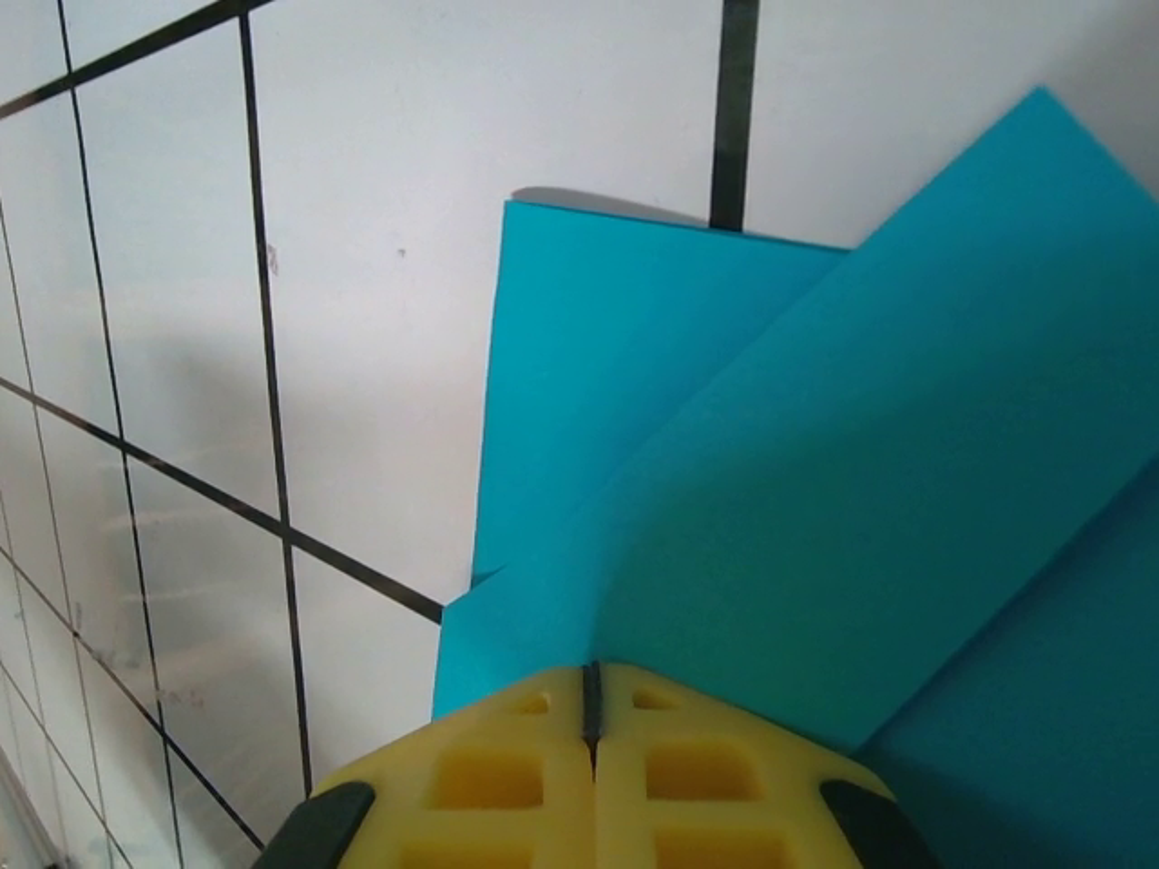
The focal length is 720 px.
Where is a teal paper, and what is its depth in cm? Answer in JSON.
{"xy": [855, 496], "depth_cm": 6.8}
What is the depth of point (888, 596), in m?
0.07
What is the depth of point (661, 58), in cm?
7.4
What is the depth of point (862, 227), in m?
0.06
